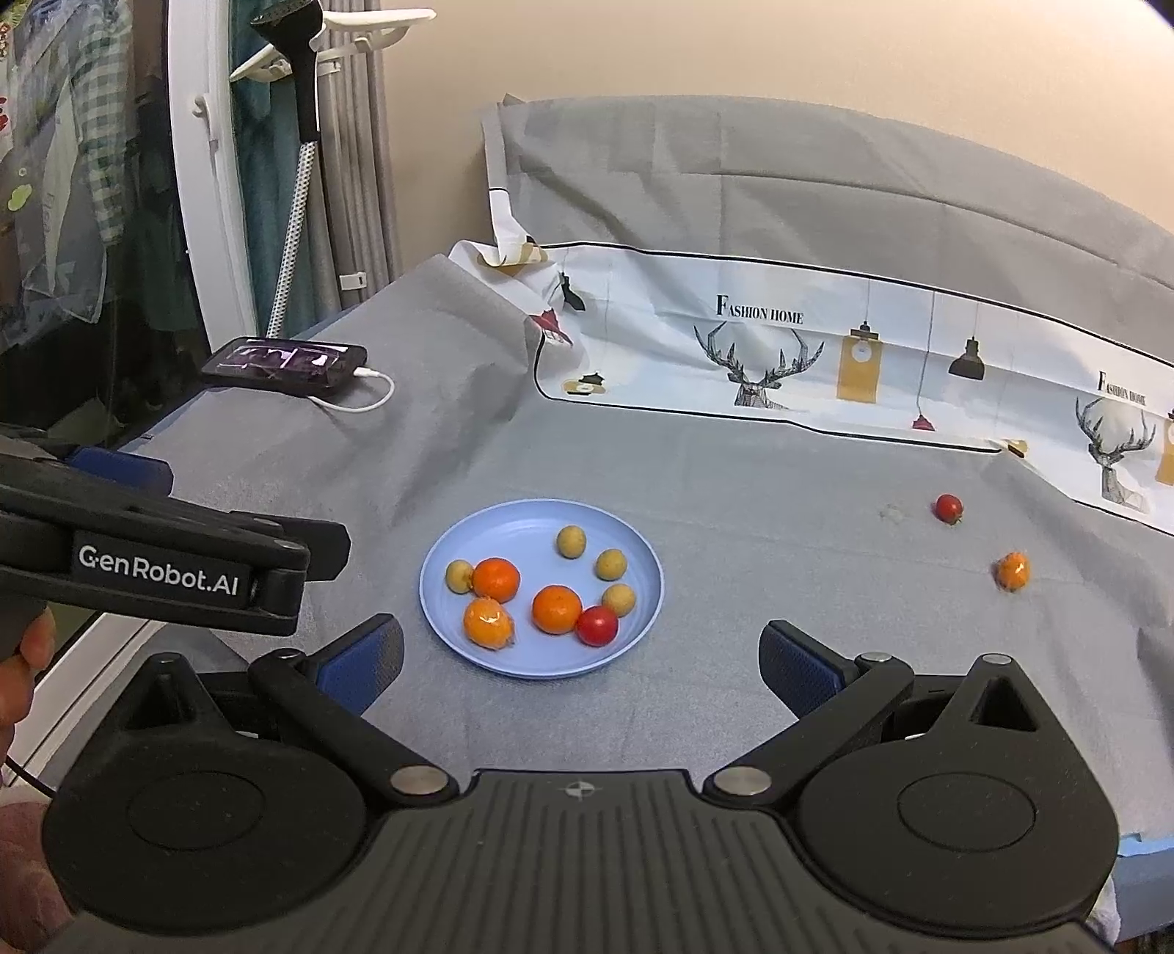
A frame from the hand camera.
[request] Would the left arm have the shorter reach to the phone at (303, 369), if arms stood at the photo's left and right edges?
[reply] Yes
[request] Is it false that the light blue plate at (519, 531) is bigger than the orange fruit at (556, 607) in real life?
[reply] No
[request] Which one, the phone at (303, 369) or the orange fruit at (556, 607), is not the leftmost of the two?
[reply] The orange fruit
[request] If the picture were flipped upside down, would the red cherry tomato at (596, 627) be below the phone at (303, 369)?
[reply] No
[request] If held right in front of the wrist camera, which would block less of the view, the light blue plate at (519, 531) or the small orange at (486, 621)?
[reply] The small orange
